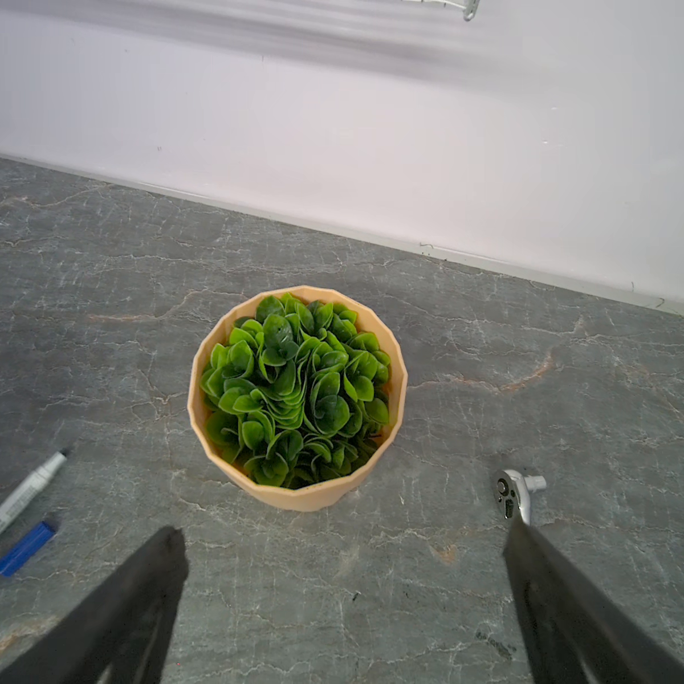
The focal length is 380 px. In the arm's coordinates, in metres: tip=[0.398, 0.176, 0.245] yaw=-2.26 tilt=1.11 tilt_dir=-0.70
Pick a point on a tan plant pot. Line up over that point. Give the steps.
Tan plant pot: pixel (318, 495)
Going straight down, the gripper lands at: (332, 605)
Gap right in the image ≈ -0.009 m
Gap up in the image ≈ 0.044 m
Image right, in the arm's axes = (cos(yaw), sin(yaw)) = (cos(-2.26), sin(-2.26)) = (-0.636, -0.772)
Image up, in the arm's axes = (-sin(yaw), cos(yaw)) = (0.772, -0.636)
Move = gap right × image right + gap up × image up = -0.009 × (-0.636, -0.772) + 0.044 × (0.772, -0.636) = (0.040, -0.021) m
Target = tip + move = (0.398, 0.176) + (0.040, -0.021) = (0.438, 0.155) m
Distance to move = √(0.040² + (-0.021)²) = 0.045 m
Already lined up (within 0.02 m)? 0.045 ≥ 0.02, so no
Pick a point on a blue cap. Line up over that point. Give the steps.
Blue cap: pixel (22, 552)
Going straight down, the gripper lands at: (332, 605)
Gap right in the image ≈ -0.227 m
Gap up in the image ≈ 0.030 m
Image right, in the arm's axes = (cos(yaw), sin(yaw)) = (cos(-2.26), sin(-2.26)) = (-0.636, -0.772)
Image up, in the arm's axes = (-sin(yaw), cos(yaw)) = (0.772, -0.636)
Move = gap right × image right + gap up × image up = -0.227 × (-0.636, -0.772) + 0.030 × (0.772, -0.636) = (0.168, 0.156) m
Target = tip + move = (0.398, 0.176) + (0.168, 0.156) = (0.566, 0.332) m
Distance to move = √(0.168² + 0.156²) = 0.229 m
Already lined up (within 0.02 m)? 0.229 ≥ 0.02, so no
